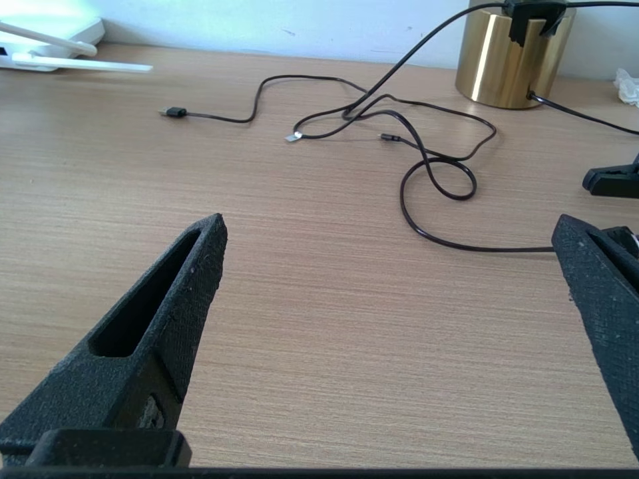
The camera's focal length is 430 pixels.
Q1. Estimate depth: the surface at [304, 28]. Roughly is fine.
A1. around 61 centimeters

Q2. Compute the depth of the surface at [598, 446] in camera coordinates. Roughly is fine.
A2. around 22 centimeters

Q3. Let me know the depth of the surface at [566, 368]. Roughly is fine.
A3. around 26 centimeters

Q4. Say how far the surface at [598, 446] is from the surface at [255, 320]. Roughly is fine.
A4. around 22 centimeters

